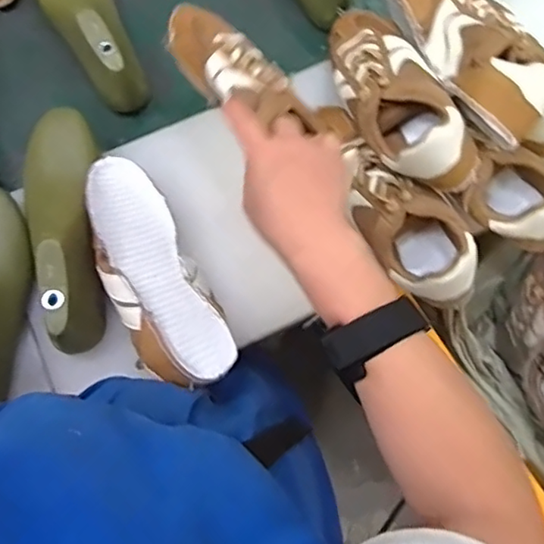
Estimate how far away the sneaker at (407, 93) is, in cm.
58.4
